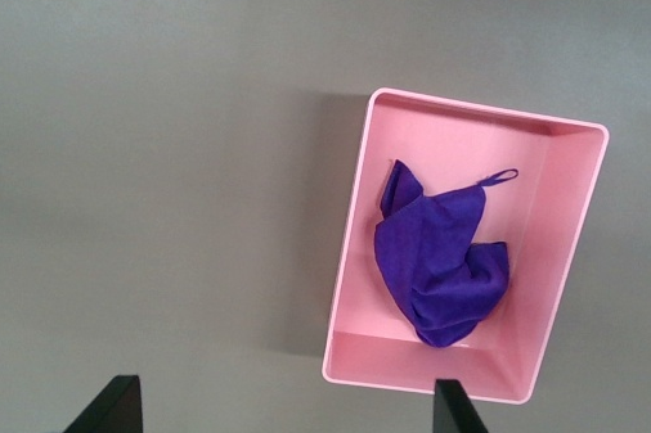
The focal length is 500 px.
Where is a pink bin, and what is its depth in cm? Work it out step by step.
Location: (453, 143)
Edge pixels: (345, 232), (568, 271)
Apparent size = √((568 - 345)² + (271 - 232)²) = 226 px
Real size ≈ 25.1 cm
Depth = focal length · real size / apparent size = 500 · 25.1 / 226 = 55.5 cm
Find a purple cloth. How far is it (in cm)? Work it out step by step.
Location: (447, 280)
Edge pixels: (435, 346), (446, 192)
Apparent size = √((446 - 435)² + (346 - 192)²) = 154 px
Real size ≈ 19.4 cm
Depth = focal length · real size / apparent size = 500 · 19.4 / 154 = 63.0 cm
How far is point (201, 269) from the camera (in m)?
0.614
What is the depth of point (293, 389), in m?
0.663
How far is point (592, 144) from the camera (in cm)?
50.7
